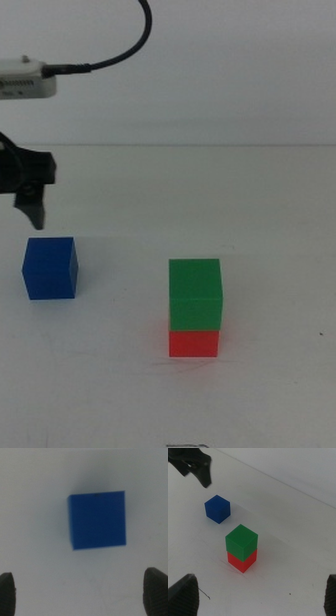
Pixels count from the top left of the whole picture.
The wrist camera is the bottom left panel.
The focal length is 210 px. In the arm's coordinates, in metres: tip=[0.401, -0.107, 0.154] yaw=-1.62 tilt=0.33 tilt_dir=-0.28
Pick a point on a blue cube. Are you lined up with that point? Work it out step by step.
Blue cube: at (97, 519)
Spot straight below the gripper: (70, 551)
Gap right in the picture ≈ 0.023 m
Gap up in the picture ≈ 0.036 m
Picture right, in the arm's axes = (cos(yaw), sin(yaw)) = (cos(-1.62), sin(-1.62)) = (-0.049, -0.999)
Picture up, in the arm's axes = (-sin(yaw), cos(yaw)) = (0.999, -0.049)
Move = gap right × picture right + gap up × picture up = 0.023 × (-0.049, -0.999) + 0.036 × (0.999, -0.049) = (0.035, -0.025) m
Target = tip + move = (0.401, -0.107) + (0.035, -0.025) = (0.436, -0.132) m
Length of the move = √(0.035² + (-0.025)²) = 0.043 m
Lined up (within 0.02 m)? 0.043 ≥ 0.02, so no
